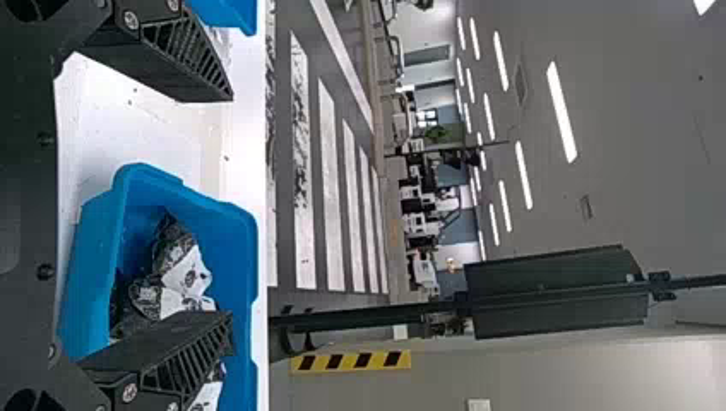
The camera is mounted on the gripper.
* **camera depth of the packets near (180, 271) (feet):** 1.4
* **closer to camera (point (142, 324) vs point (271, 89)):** point (142, 324)
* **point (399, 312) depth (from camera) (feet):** 5.4
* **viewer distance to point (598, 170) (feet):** 12.4
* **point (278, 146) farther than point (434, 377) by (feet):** 1.6
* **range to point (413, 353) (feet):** 7.6
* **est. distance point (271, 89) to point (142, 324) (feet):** 8.6
